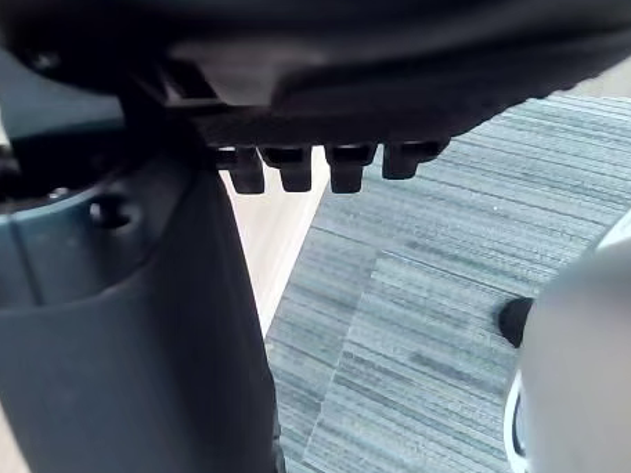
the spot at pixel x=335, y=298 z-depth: 60.8 cm
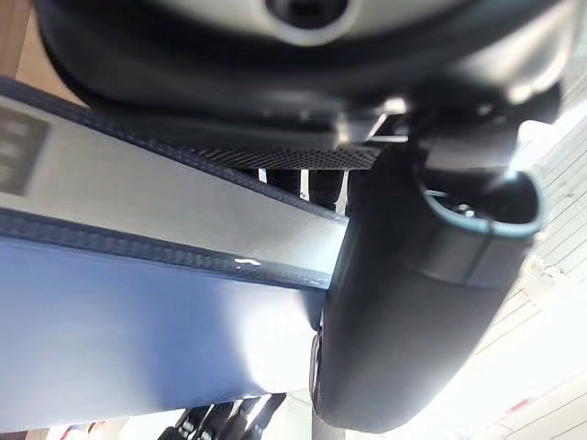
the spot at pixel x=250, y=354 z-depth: 11.0 cm
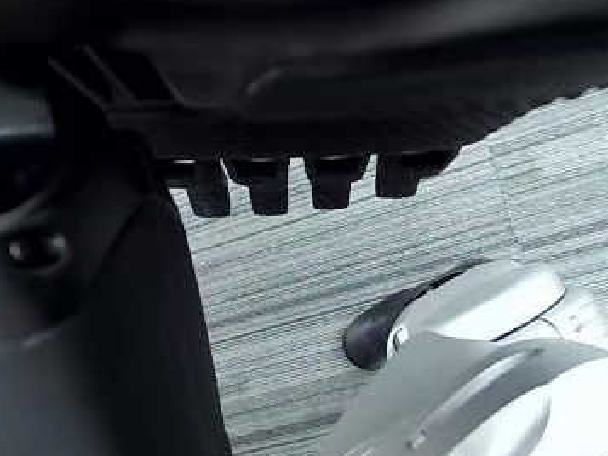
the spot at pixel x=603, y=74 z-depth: 6.0 cm
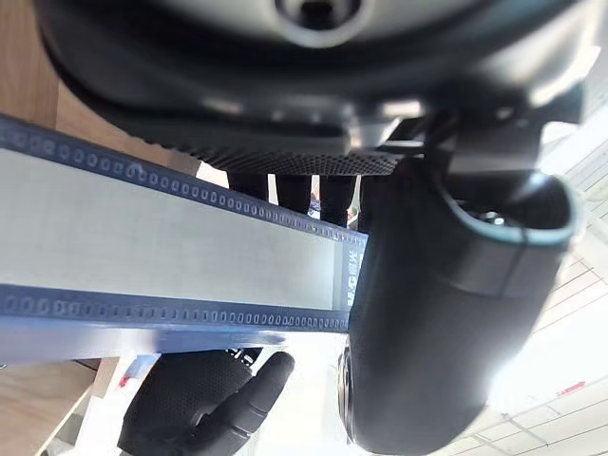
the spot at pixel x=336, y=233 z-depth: 9.7 cm
